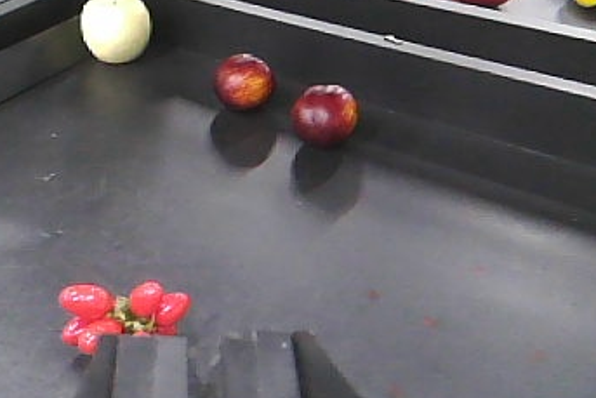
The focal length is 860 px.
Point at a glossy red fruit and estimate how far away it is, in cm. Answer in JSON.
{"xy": [87, 301], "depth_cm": 59.0}
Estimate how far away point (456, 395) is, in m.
0.567
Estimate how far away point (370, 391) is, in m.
0.568
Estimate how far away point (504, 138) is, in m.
0.835
